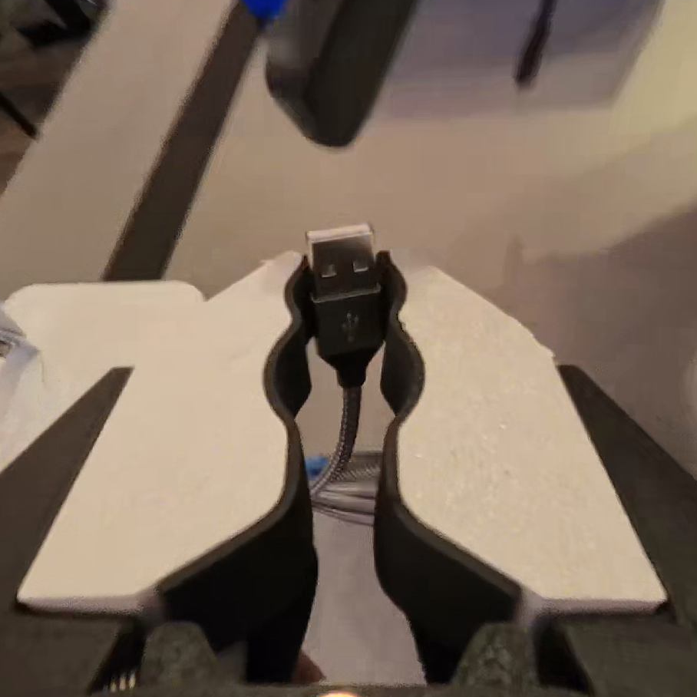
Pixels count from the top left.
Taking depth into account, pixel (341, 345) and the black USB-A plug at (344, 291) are 0.4 inches apart.
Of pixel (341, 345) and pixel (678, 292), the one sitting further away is pixel (678, 292).
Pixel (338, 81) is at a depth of 4.3 inches.
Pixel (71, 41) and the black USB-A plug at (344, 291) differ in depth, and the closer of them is the black USB-A plug at (344, 291).
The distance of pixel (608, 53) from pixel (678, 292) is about 5.9 inches.
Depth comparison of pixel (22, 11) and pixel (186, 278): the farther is pixel (22, 11).
